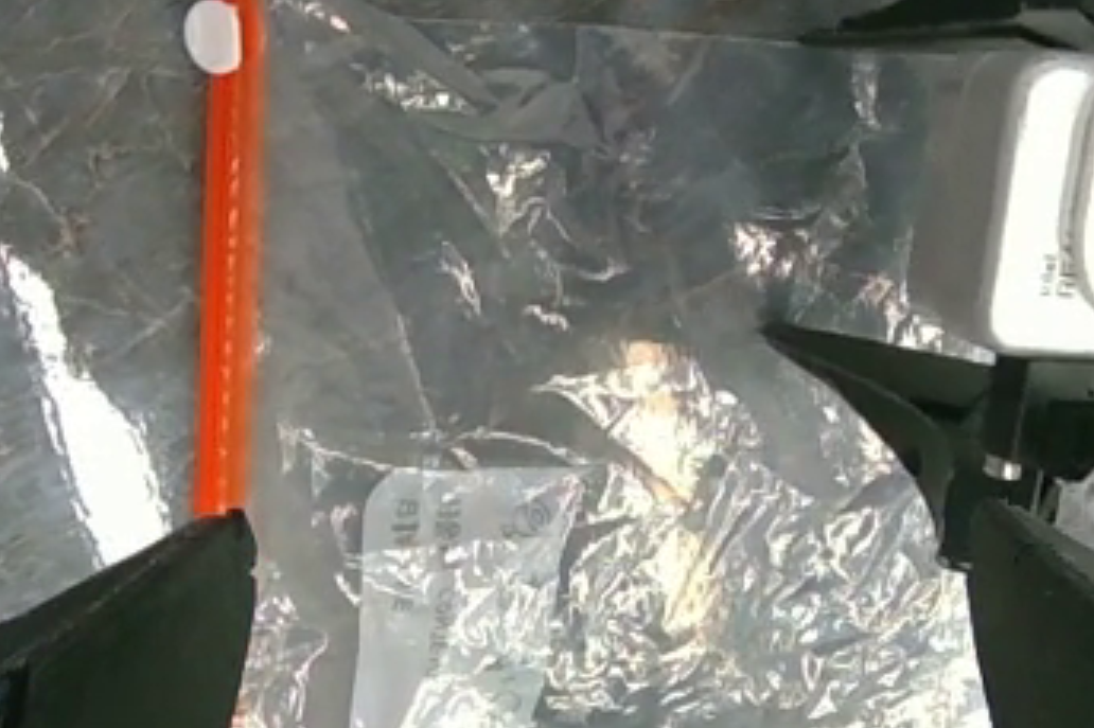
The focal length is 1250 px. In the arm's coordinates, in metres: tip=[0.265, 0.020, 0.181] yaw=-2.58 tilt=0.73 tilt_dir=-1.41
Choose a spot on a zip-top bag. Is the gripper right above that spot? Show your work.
Zip-top bag: pixel (570, 408)
Going straight down, the gripper lands at: (386, 315)
Gap right in the image ≈ 0.048 m
Gap up in the image ≈ -0.028 m
Image right, in the arm's axes = (cos(yaw), sin(yaw)) = (cos(-2.58), sin(-2.58)) = (-0.846, -0.533)
Image up, in the arm's axes = (-sin(yaw), cos(yaw)) = (0.533, -0.846)
Move = gap right · image right + gap up · image up = 0.048 · (-0.846, -0.533) + (-0.028) · (0.533, -0.846) = (-0.056, -0.002) m
Target = tip + move = (0.265, 0.020) + (-0.056, -0.002) = (0.209, 0.018) m
Length of the move = √((-0.056)² + (-0.002)²) = 0.056 m
Lined up (within 0.02 m)? 0.056 ≥ 0.02, so no
